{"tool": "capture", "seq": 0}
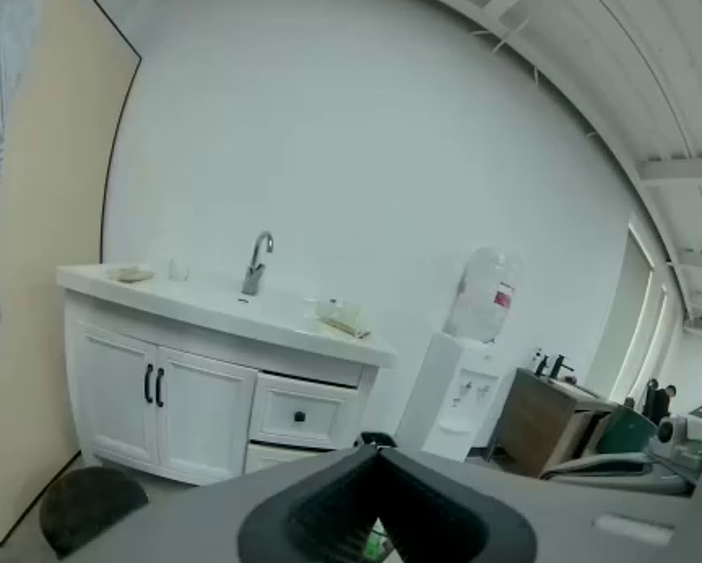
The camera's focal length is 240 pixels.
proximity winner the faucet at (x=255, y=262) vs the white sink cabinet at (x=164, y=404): the white sink cabinet
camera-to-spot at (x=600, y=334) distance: 157.6 cm
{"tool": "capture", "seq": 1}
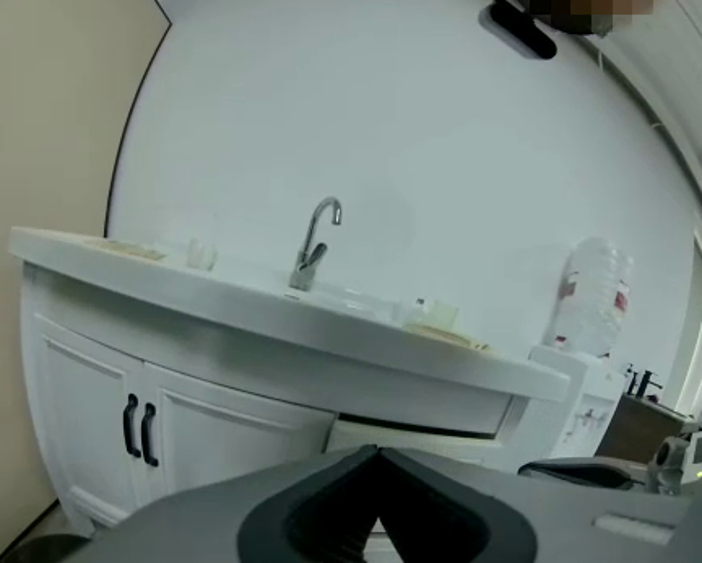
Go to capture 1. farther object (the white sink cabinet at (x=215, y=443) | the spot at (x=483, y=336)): the spot at (x=483, y=336)
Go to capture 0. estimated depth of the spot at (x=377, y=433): 115.6 cm
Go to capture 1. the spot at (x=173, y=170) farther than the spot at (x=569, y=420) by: 18.2 cm
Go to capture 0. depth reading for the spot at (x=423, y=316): 119.7 cm
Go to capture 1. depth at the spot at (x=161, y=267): 25.6 cm
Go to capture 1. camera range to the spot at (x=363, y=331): 26.9 cm
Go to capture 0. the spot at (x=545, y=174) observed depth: 131.7 cm
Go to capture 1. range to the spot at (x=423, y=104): 79.3 cm
